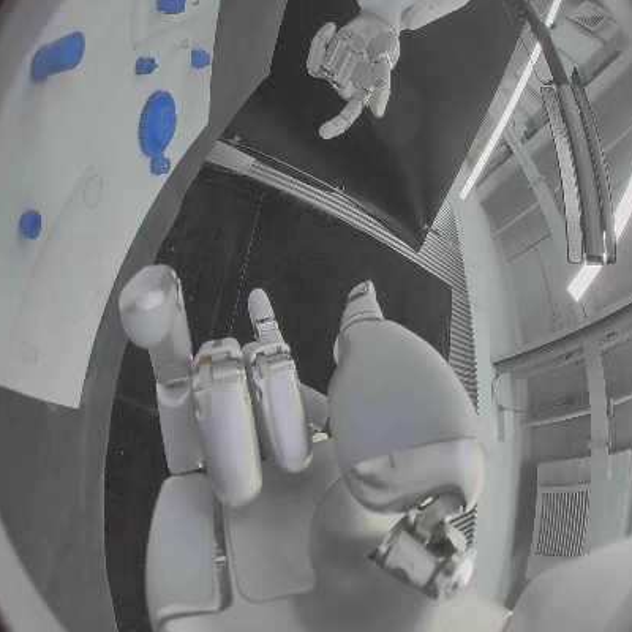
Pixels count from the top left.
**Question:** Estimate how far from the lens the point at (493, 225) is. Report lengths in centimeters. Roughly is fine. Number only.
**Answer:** 208

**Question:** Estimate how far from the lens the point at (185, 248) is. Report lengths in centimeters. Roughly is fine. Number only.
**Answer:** 70

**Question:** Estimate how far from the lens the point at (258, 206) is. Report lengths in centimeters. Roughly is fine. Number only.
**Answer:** 83

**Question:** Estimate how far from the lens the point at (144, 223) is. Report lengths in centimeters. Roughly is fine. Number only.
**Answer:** 22

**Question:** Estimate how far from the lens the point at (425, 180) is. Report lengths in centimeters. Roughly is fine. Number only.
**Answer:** 96

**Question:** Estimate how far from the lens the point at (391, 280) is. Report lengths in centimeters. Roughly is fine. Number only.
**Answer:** 100

